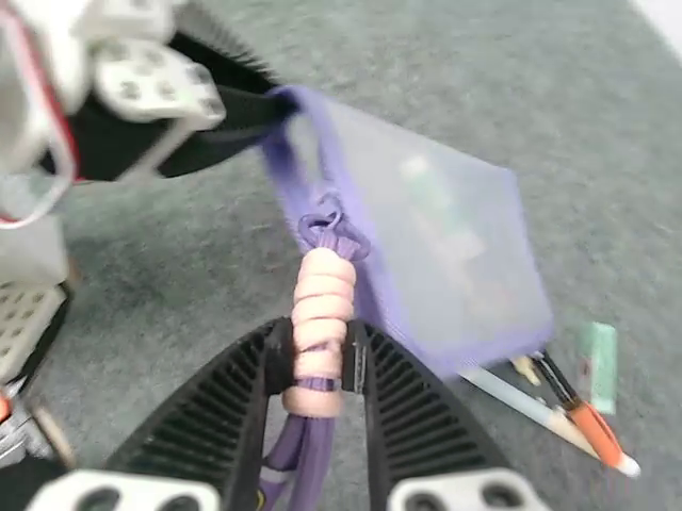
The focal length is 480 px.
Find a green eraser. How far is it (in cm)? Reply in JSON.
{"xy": [600, 340], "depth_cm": 32.6}
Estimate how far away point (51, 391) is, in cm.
27.0
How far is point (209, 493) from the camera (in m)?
0.073
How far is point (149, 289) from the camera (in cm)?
29.5
